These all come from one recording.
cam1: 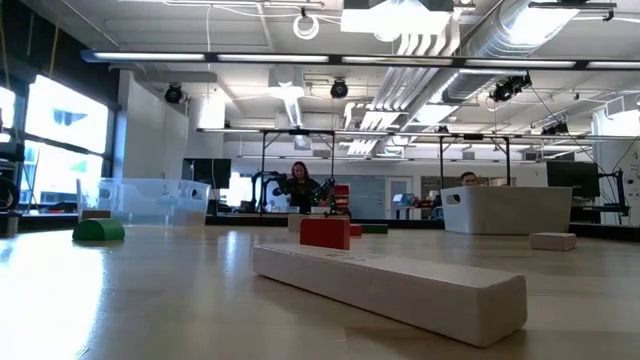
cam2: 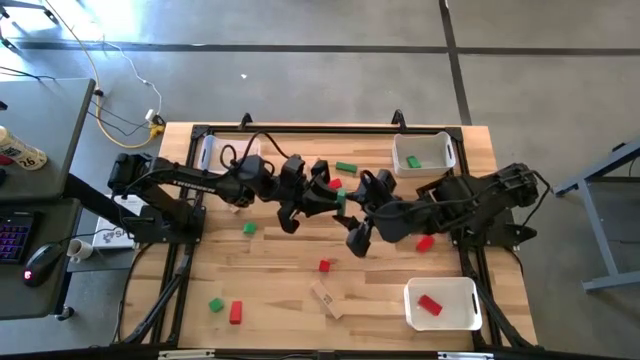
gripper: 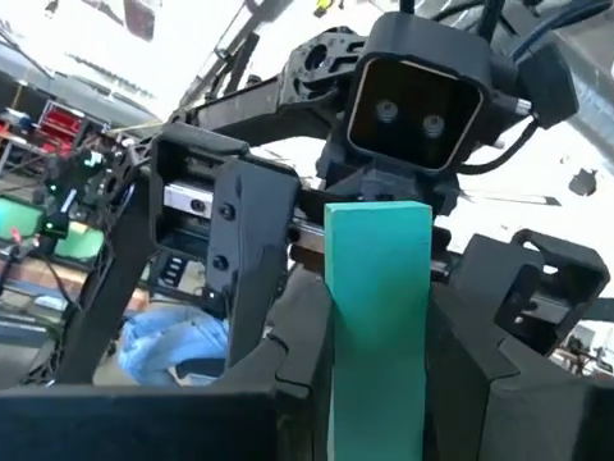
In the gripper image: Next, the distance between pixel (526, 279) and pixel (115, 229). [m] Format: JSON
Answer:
{"answer_m": 0.39}
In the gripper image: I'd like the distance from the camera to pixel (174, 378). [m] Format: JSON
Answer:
{"answer_m": 1.85}
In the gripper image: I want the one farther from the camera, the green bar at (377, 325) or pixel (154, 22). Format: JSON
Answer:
{"answer": "pixel (154, 22)"}
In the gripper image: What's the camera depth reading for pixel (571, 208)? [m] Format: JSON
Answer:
{"answer_m": 3.60}
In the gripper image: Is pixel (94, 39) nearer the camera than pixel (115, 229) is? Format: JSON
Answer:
{"answer": false}
